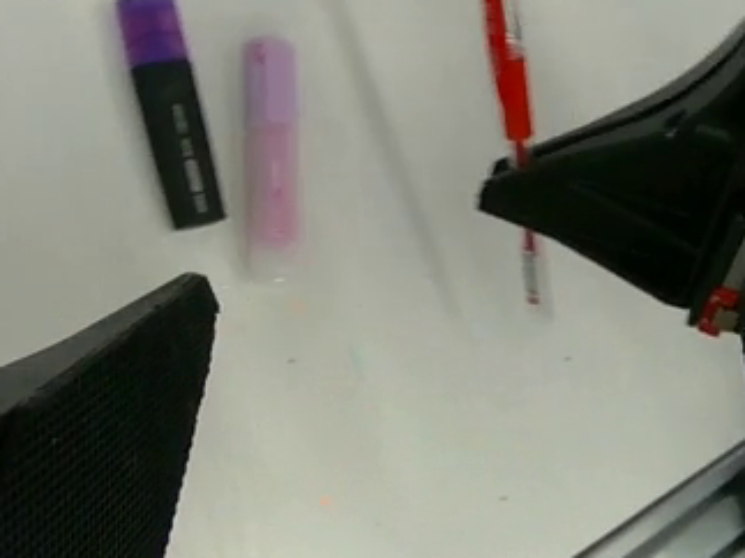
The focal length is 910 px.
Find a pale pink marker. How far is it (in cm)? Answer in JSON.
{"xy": [271, 74], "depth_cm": 41.7}
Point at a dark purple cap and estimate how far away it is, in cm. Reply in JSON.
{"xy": [153, 35], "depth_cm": 39.1}
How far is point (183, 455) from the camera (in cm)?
13.4
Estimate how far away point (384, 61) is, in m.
0.47
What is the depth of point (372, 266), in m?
0.44
